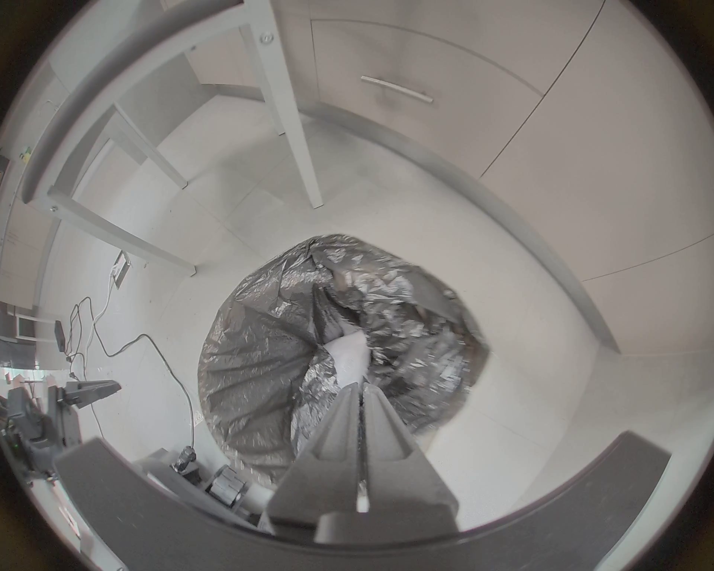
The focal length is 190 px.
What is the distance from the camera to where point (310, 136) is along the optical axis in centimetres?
49.4

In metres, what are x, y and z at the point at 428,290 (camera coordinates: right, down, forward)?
(0.050, 0.004, 0.131)

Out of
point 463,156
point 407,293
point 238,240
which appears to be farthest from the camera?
point 238,240

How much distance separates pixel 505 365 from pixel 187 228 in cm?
93.2

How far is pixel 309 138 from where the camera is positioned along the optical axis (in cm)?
49.3

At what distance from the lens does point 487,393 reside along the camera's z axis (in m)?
0.372

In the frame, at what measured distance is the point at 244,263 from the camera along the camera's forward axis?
16.24 inches

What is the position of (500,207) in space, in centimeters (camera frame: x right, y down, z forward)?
(37.3, -20.1, 41.0)

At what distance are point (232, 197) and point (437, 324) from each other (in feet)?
1.890

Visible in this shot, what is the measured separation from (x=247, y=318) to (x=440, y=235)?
0.438m

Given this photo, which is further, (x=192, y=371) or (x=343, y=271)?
(x=192, y=371)

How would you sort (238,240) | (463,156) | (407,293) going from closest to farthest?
(407,293)
(463,156)
(238,240)

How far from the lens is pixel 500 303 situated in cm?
41.2

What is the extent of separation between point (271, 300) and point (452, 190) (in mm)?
534

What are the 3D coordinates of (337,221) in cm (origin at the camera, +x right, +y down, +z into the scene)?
(-4.7, -14.7, 43.6)

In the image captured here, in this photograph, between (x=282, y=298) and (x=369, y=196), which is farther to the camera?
(x=369, y=196)

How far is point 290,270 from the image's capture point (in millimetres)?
160

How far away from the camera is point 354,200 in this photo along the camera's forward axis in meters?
0.449

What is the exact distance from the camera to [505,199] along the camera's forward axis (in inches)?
13.27

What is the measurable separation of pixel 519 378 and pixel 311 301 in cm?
55.7

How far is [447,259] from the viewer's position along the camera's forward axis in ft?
1.404

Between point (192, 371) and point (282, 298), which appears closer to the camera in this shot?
point (282, 298)

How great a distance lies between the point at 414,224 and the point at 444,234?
7.8 centimetres
